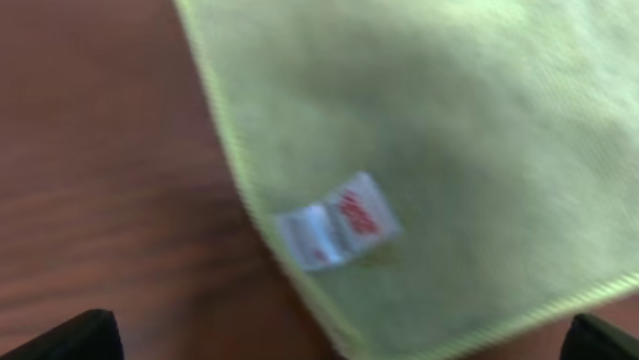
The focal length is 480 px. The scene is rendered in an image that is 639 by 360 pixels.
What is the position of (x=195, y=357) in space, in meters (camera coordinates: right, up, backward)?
(-0.038, -0.055, -0.151)

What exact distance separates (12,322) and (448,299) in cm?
13.8

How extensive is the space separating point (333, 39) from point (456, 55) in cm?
4.6

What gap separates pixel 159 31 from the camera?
184mm

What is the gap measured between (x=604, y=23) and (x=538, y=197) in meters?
0.076

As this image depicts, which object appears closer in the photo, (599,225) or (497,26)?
(599,225)

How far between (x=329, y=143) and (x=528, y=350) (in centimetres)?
9.1

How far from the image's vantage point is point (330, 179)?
0.538 ft

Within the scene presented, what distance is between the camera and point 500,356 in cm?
14.8

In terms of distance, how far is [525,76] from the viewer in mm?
171

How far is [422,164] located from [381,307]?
4.9cm

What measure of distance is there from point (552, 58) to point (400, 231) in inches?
3.40

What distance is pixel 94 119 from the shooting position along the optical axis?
0.175 meters

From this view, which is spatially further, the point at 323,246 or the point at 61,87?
the point at 61,87

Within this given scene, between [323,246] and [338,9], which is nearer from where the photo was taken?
[323,246]

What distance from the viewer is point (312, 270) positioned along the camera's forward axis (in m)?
0.155

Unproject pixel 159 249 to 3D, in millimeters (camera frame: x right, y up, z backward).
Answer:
(-52, -23, -161)

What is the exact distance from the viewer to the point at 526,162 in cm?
16.2

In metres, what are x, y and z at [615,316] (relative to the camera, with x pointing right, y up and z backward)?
(0.094, -0.043, -0.149)

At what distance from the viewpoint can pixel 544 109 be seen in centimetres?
16.7

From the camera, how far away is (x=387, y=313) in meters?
0.151
